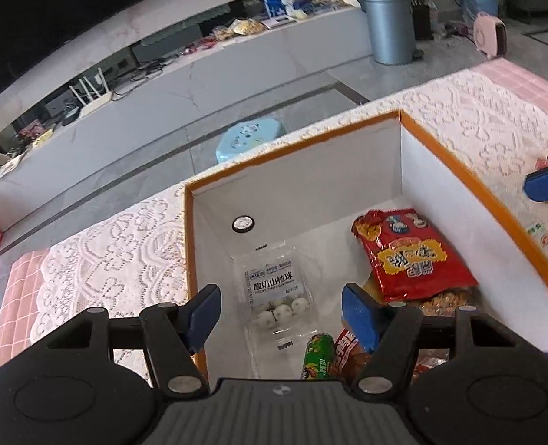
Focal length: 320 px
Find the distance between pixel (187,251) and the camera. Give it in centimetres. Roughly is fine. Maybe 22 centimetres.
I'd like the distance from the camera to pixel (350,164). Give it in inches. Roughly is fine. 12 inches or so.
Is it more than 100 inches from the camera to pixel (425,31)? No.
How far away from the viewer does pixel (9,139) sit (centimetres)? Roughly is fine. 147 centimetres or so.
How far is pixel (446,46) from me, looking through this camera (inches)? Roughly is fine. Looks like 59 inches.
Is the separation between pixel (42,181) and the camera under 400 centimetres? Yes.
